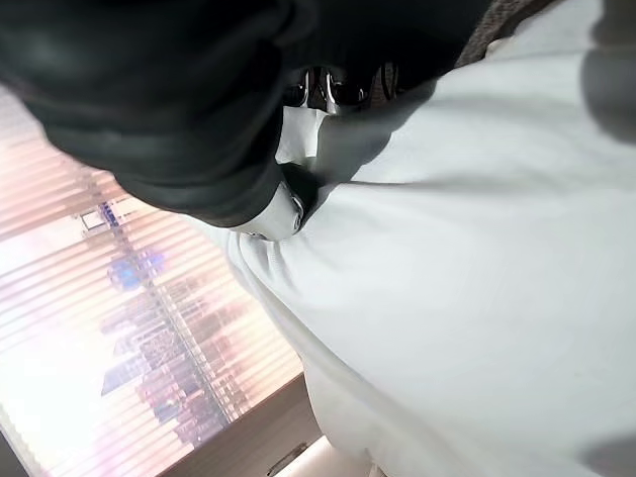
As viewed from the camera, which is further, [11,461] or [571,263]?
[11,461]

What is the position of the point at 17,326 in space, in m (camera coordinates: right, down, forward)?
(-0.900, 0.265, 0.897)

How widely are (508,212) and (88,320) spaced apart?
4.012 ft

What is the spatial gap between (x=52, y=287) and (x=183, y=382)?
0.519 m

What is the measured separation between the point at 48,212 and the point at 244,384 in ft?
2.917

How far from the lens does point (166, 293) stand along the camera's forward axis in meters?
1.105

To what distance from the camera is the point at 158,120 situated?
7.5 centimetres

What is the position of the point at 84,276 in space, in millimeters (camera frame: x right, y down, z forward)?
(-778, 126, 1021)

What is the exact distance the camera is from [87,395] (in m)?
0.924

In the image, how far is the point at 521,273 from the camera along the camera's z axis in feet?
0.306

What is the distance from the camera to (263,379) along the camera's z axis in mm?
1137

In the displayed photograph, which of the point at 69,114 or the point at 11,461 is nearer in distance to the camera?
the point at 69,114

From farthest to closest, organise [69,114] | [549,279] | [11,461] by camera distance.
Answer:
[11,461], [549,279], [69,114]

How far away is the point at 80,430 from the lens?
897 millimetres

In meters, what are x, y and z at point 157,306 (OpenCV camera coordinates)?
(-0.563, 0.239, 1.080)

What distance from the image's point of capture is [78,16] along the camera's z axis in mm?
55

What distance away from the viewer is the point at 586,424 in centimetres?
9.1

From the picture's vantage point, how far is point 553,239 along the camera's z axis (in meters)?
0.097

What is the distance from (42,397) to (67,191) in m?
0.667

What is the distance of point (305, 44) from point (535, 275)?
10.1cm

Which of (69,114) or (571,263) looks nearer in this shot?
(69,114)

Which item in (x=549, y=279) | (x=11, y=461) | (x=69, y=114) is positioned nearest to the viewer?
(x=69, y=114)

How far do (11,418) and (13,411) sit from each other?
0.020 metres
